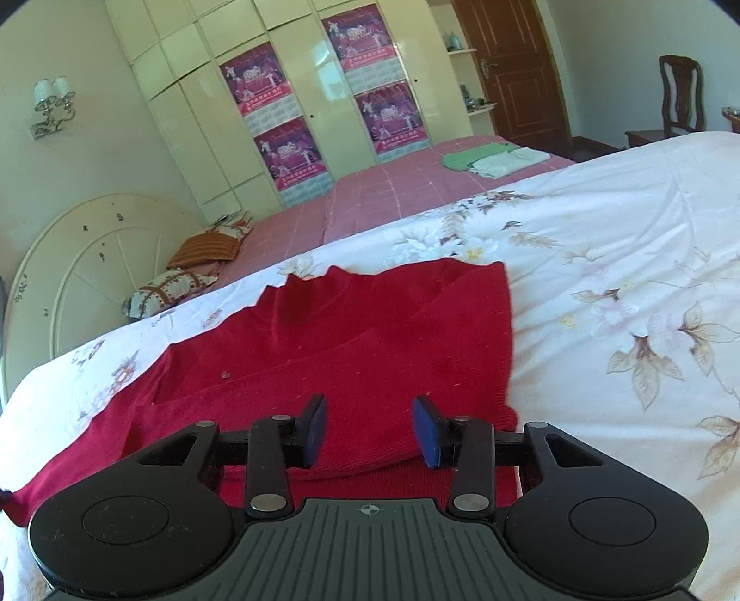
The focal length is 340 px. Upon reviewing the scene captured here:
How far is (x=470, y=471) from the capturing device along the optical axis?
69 millimetres

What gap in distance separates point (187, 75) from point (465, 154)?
1908 millimetres

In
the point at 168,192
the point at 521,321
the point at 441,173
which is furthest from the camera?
the point at 168,192

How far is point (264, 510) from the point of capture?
0.179 feet

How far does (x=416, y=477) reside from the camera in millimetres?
168

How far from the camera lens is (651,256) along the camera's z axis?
0.21 metres

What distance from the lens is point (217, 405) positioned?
266 millimetres

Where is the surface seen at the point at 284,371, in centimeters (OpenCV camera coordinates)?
(-6.8, 4.1, 26.8)

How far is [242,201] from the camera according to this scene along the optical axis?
224.3cm

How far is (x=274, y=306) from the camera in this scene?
0.35 metres

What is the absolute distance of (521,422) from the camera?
173 mm

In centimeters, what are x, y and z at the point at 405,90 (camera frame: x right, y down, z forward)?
(23.8, -152.8, 191.9)

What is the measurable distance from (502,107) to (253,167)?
2077 mm

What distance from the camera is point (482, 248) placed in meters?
0.32

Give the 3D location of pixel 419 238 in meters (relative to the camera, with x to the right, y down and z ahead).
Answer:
(0.055, -0.091, 0.371)

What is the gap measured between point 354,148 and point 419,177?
3.371ft

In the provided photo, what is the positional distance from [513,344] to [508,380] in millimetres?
40

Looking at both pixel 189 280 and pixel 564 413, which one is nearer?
pixel 564 413

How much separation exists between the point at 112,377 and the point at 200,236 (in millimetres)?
1408

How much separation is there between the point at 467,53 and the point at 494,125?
26.65 inches

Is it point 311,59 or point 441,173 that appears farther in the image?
point 311,59

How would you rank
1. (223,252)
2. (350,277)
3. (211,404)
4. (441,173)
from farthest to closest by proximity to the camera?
(223,252) > (441,173) > (350,277) > (211,404)

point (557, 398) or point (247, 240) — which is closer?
point (557, 398)
